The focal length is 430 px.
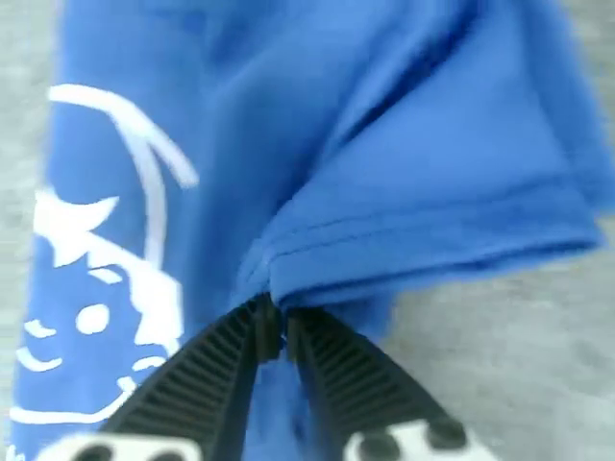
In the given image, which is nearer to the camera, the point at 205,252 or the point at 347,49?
the point at 347,49

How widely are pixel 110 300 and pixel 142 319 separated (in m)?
0.015

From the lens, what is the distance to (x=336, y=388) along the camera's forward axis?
90 mm

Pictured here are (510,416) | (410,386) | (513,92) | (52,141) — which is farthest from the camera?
(52,141)

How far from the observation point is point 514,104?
0.120 m

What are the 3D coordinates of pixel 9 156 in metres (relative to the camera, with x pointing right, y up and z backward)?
(-0.125, 0.032, -0.181)

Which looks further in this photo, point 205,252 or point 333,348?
point 205,252

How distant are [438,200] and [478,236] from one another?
1.5cm

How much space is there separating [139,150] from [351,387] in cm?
10.9

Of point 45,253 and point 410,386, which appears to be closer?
point 410,386

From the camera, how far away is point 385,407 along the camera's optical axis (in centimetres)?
8.4

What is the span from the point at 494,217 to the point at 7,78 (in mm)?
193

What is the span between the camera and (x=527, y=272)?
0.134 meters

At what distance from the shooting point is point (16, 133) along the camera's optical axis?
0.587 feet

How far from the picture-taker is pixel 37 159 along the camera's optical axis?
17.8 cm

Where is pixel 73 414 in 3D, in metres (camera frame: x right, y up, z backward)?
(-0.099, -0.077, -0.184)

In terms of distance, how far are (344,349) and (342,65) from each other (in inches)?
3.20

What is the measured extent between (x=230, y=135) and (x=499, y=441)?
5.25 inches

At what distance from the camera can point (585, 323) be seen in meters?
0.132

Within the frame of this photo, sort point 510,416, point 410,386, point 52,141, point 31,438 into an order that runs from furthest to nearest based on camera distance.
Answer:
1. point 31,438
2. point 52,141
3. point 510,416
4. point 410,386

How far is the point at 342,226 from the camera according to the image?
12.8cm

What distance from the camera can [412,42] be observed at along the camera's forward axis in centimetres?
12.2

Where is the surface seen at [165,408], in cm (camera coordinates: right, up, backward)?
(-2.8, -3.4, -8.5)
